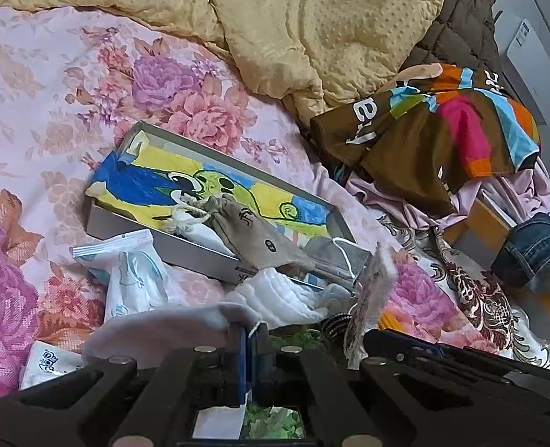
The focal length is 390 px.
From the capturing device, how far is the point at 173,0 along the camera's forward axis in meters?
0.64

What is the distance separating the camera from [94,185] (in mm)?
358

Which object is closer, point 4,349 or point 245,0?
point 4,349

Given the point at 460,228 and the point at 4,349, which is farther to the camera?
the point at 460,228

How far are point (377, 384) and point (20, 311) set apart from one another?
253 mm

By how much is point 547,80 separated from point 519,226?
166.1cm

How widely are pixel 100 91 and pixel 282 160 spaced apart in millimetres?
350

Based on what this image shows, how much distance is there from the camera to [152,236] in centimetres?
33.6

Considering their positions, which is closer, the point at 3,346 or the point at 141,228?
the point at 3,346

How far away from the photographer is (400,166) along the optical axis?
2.315ft

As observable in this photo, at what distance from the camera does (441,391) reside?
3.15 inches

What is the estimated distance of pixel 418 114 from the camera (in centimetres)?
73.4

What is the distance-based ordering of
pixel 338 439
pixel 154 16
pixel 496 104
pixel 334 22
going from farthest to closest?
pixel 334 22 > pixel 496 104 > pixel 154 16 > pixel 338 439

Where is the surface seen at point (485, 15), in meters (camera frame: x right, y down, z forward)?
(0.590, -0.576, 0.855)

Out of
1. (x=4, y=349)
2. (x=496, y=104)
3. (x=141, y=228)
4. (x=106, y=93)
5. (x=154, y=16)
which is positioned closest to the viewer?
(x=4, y=349)

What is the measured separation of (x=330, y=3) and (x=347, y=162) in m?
0.47

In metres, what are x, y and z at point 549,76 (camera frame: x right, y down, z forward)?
(1.491, -0.802, 1.612)

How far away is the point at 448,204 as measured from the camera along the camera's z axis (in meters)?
0.67

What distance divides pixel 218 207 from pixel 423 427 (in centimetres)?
40.4

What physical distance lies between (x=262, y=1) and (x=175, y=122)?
442 mm

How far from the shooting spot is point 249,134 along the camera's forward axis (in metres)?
0.71

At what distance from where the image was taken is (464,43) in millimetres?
839

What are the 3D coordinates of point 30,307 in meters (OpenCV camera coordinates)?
(-0.177, 0.060, 0.239)
